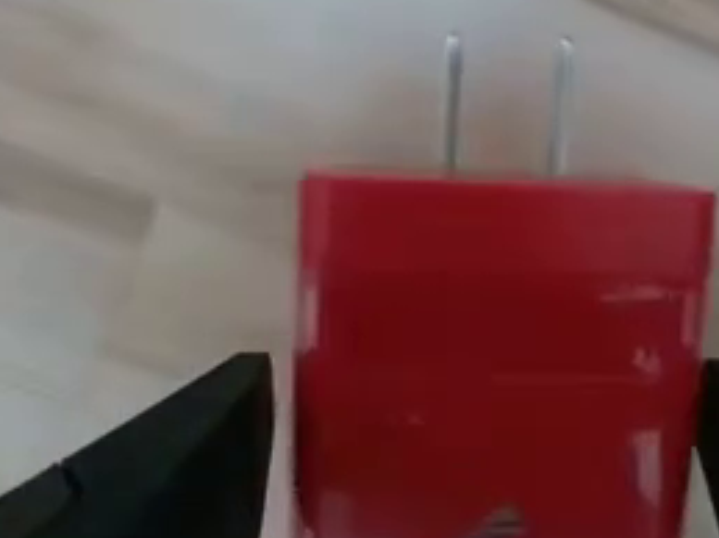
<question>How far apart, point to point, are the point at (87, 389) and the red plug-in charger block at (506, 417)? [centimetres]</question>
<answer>Approx. 7 centimetres</answer>
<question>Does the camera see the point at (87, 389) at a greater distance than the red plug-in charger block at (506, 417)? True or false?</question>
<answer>True</answer>
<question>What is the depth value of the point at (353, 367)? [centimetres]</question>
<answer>Approx. 10 centimetres</answer>
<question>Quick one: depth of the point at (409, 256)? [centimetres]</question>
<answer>Approx. 10 centimetres</answer>
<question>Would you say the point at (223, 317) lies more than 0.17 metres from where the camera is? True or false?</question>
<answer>False</answer>
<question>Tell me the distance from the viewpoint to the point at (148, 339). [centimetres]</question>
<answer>Approx. 13 centimetres</answer>
